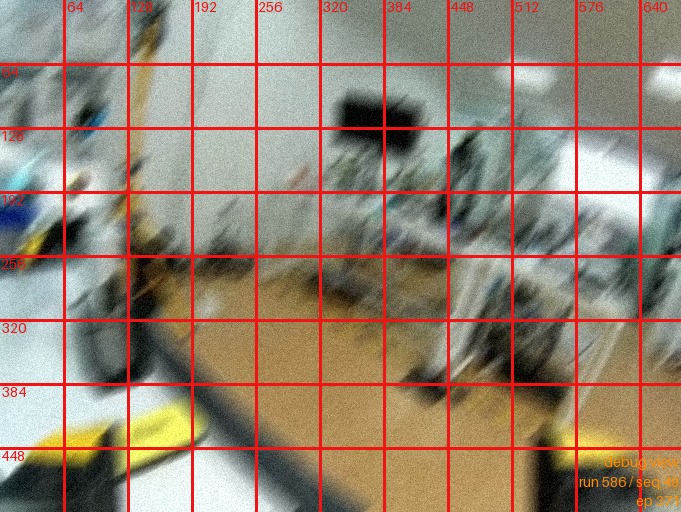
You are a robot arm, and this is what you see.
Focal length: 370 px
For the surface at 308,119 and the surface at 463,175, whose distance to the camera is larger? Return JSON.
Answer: {"answer": "surface at 463,175"}
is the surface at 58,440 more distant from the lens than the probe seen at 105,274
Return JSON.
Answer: {"answer": false}
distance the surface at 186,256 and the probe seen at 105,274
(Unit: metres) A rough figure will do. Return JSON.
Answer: {"answer_m": 2.6}
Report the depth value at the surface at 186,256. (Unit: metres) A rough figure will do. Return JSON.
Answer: {"answer_m": 2.7}
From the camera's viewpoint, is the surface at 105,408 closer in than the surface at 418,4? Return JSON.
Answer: {"answer": true}
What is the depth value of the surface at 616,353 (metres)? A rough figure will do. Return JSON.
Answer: {"answer_m": 2.6}
